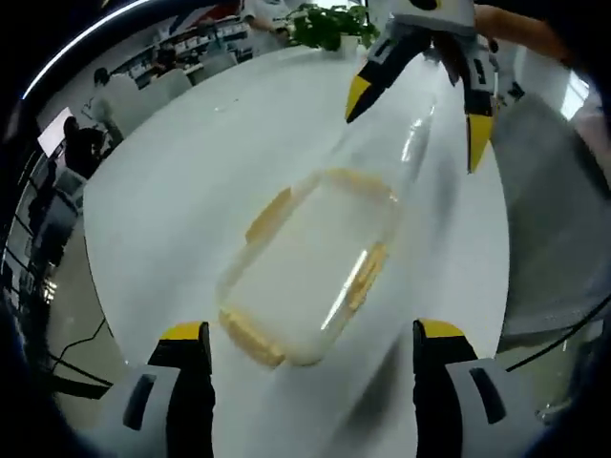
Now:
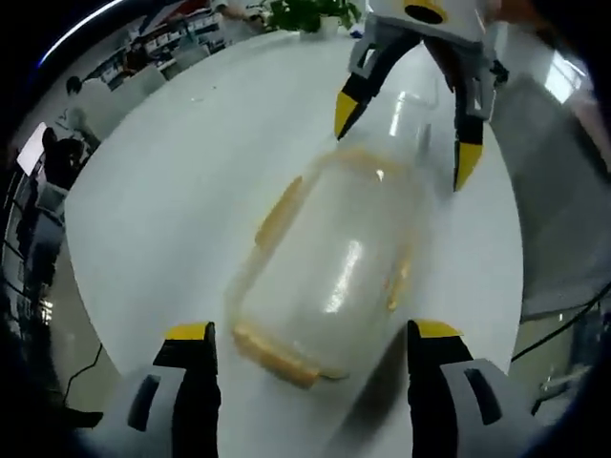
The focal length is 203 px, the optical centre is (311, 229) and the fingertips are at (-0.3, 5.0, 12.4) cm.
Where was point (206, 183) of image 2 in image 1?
[217, 186]
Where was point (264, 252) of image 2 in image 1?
[253, 248]
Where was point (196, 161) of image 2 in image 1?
[211, 166]
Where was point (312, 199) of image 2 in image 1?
[301, 209]
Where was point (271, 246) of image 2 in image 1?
[260, 245]
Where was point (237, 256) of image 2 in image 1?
[232, 248]
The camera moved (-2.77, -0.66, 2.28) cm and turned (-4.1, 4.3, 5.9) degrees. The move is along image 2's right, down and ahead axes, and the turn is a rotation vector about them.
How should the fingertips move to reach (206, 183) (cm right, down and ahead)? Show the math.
Match in image 1: (217, 186)
Lens distortion: noticeable, but triangulation still works here
Without the rotation = (217, 186) rotated by (4.1, -4.3, -5.9) degrees = (191, 180)
Shift in x = 191 - 206 = -15 px
Pixels from centre = 191 - 311 = -120 px
Depth = (focal length * move right - pixels from centre * move ahead) / shift = (203 * (-2.77) - (-120) * 2.28) / (-15) = (-562.31 - (-273.6)) / (-15) = -288.71 / (-15) = 19.2 cm
Right of the camera ≈ -11.2 cm
Down from the camera ≈ -4.9 cm
From the fingertips = (right, down, depth) - fingertips = (-11.2, -4.9, 19.2) - (-0.3, 5.0, 12.4) = (-10.9, -9.9, 6.8) cm
Is that point where the fingertips would close? no
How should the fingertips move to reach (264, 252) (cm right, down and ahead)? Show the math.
Match in image 1: (253, 248)
Lens distortion: small
Without the rotation = (253, 248) rotated by (4.1, -4.3, -5.9) degrees = (238, 240)
Shift in x = 238 - 264 = -26 px
Pixels from centre = 238 - 311 = -73 px
Depth = (focal length * move right - pixels from centre * move ahead) / shift = (203 * (-2.77) - (-73) * 2.28) / (-26) = (-562.31 - (-166.44)) / (-26) = -395.87 / (-26) = 15.2 cm
Right of the camera = (x - centre x) * depth / focal length = (264 - 311) * 15.2 / 203 = -3.5 cm
Down from the camera = (y - centre y) * depth / focal length = (252 - 229) * 15.2 / 203 = 1.7 cm
From the fingertips = (right, down, depth) - fingertips = (-3.5, 1.7, 15.2) - (-0.3, 5.0, 12.4) = (-3.2, -3.3, 2.8) cm
Is that point where the fingertips would close? no
